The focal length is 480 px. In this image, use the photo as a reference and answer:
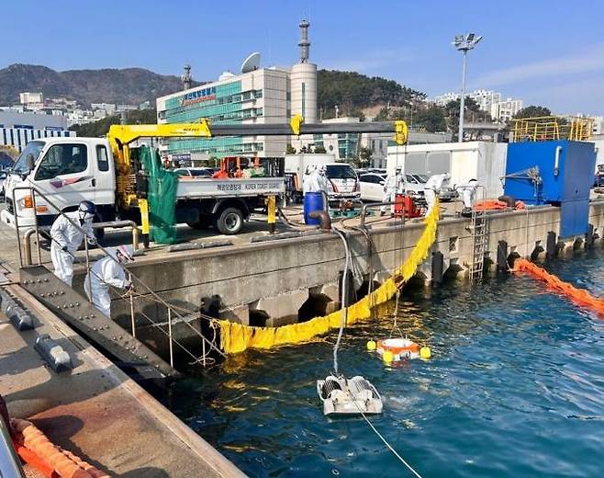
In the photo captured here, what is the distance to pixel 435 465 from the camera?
618cm

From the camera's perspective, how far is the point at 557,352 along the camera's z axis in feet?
33.0

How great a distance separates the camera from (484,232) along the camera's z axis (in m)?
16.8

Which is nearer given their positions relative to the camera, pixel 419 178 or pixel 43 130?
pixel 419 178

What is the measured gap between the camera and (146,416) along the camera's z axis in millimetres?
4215

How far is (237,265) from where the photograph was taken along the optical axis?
10383 millimetres

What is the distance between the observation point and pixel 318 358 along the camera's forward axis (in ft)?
31.0

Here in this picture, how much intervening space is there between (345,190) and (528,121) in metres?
12.2

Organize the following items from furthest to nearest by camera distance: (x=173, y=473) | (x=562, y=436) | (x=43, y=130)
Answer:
1. (x=43, y=130)
2. (x=562, y=436)
3. (x=173, y=473)

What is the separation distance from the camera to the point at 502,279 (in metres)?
16.5

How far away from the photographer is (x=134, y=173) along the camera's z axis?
1192cm

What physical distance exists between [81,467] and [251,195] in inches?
389

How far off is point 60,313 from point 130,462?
386 cm

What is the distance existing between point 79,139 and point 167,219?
2641 mm

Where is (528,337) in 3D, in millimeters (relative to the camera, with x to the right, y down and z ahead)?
(5084, 2217, 10867)

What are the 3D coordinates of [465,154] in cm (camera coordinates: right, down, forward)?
(844, -433, 2491)

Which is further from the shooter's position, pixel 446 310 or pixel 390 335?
pixel 446 310

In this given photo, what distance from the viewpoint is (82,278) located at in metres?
8.41

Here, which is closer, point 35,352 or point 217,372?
point 35,352

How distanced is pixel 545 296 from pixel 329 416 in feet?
32.5

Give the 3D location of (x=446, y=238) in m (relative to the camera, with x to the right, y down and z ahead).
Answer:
(4.72, -0.01, 15.78)

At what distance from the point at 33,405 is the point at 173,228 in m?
7.37

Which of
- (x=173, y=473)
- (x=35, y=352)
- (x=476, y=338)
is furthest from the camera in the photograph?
(x=476, y=338)
